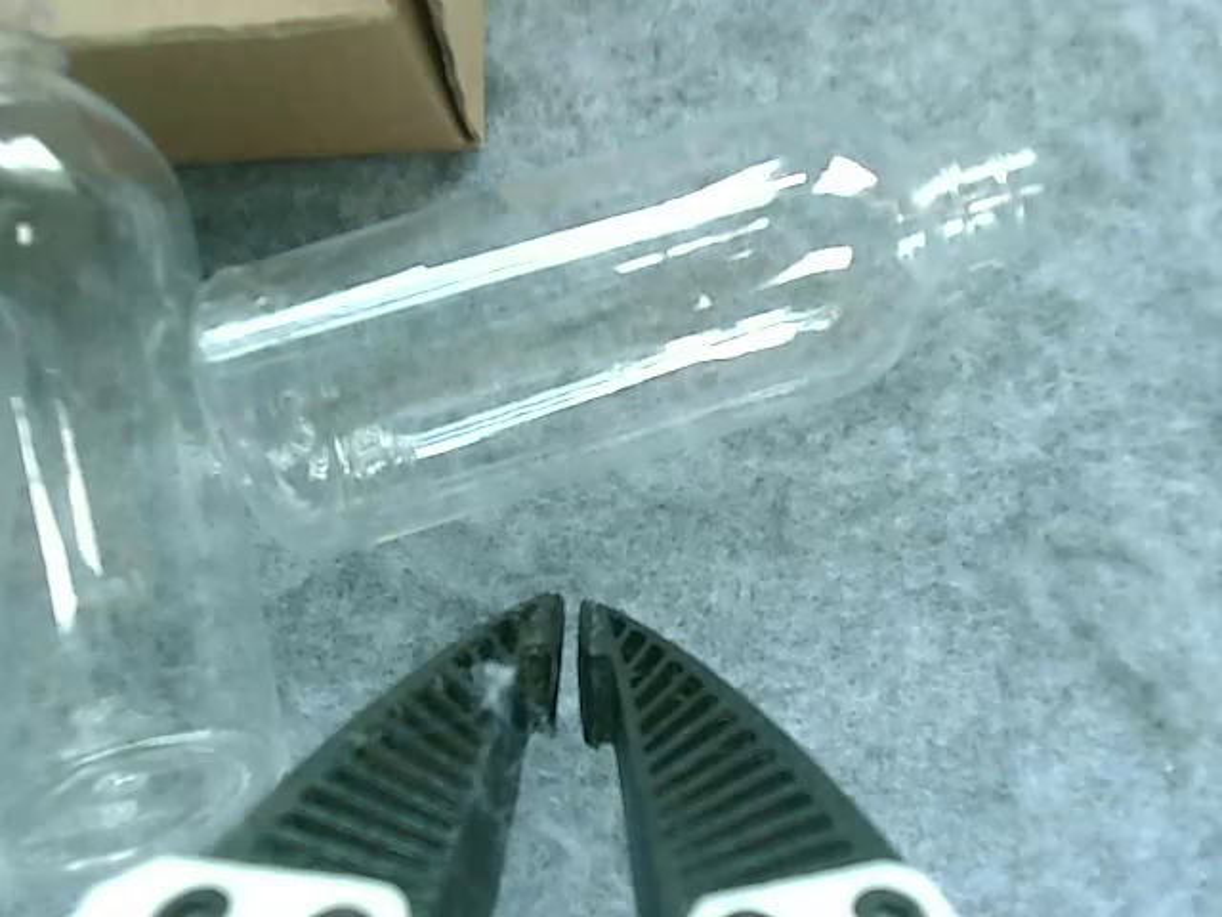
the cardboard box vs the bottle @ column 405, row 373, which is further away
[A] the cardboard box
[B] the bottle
B
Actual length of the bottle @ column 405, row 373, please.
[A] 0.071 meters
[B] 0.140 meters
B
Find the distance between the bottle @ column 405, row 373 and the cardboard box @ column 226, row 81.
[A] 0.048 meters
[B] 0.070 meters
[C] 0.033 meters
A
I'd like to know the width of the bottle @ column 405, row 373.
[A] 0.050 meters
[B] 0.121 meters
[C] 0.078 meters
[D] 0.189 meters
A
